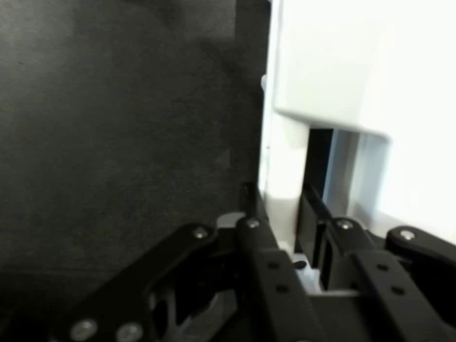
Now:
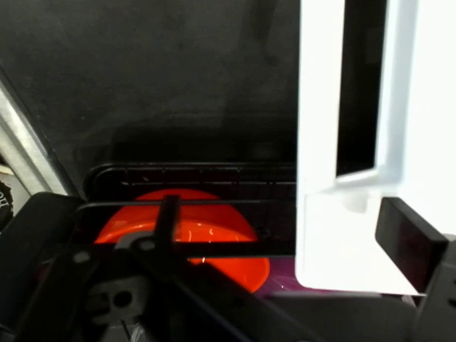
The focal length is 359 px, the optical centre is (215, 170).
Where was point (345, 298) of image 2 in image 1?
on the gripper
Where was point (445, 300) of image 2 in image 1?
on the gripper
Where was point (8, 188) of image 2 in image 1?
out of view
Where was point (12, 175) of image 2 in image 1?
out of view
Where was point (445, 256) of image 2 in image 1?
on the gripper
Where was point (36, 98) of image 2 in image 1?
out of view
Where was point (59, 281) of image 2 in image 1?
on the gripper
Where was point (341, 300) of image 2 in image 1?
on the gripper
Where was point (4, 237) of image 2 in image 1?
out of view
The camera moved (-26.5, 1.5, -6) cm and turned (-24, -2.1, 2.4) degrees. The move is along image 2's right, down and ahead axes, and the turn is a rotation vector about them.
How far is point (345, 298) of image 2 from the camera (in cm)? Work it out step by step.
Same point in image 1: it moves with the camera, so can't triangulate
Depth by eye ≈ 9.4 cm
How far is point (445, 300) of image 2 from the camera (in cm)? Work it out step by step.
Same point in image 1: it moves with the camera, so can't triangulate
Depth by eye ≈ 8.4 cm
